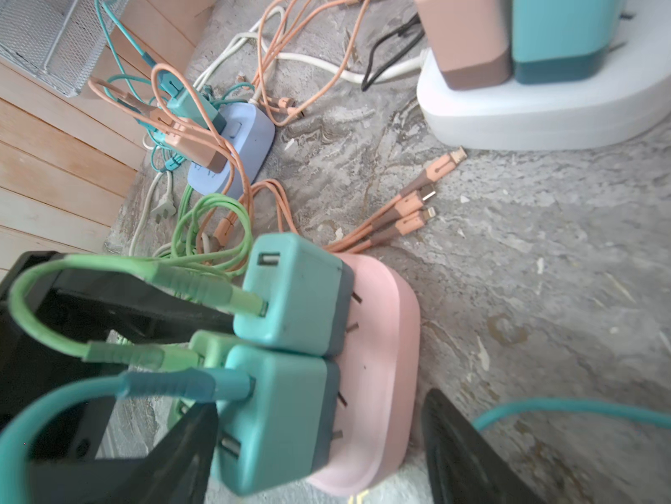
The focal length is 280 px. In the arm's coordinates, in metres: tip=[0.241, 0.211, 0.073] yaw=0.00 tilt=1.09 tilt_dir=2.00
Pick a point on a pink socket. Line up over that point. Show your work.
Pink socket: at (379, 349)
Spot straight below the gripper: (354, 405)
Gap right in the picture ≈ 0.013 m
Gap up in the picture ≈ 0.019 m
Picture right, in the arm's axes = (cos(yaw), sin(yaw)) = (cos(0.00), sin(0.00)) = (1.000, 0.000)
Picture up, in the arm's axes = (-sin(yaw), cos(yaw)) = (0.000, 1.000)
Move = gap right · picture right + gap up · picture up = 0.013 · (1.000, 0.000) + 0.019 · (0.000, 1.000) = (0.013, 0.019) m
New position = tip + move = (0.241, 0.211) + (0.013, 0.019) = (0.254, 0.230) m
Length of the move = √(0.013² + 0.019²) = 0.023 m
Already lined up (within 0.02 m)? 0.023 ≥ 0.02, so no
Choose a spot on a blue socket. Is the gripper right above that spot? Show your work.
Blue socket: at (243, 135)
Spot straight below the gripper: (354, 405)
Gap right in the picture ≈ -0.103 m
Gap up in the picture ≈ 0.209 m
Picture right, in the arm's axes = (cos(yaw), sin(yaw)) = (cos(0.00), sin(0.00)) = (1.000, 0.000)
Picture up, in the arm's axes = (-sin(yaw), cos(yaw)) = (0.000, 1.000)
Move = gap right · picture right + gap up · picture up = -0.103 · (1.000, 0.000) + 0.209 · (0.000, 1.000) = (-0.103, 0.209) m
New position = tip + move = (0.241, 0.211) + (-0.103, 0.209) = (0.138, 0.420) m
Length of the move = √((-0.103)² + 0.209²) = 0.233 m
Lined up (within 0.02 m)? 0.233 ≥ 0.02, so no
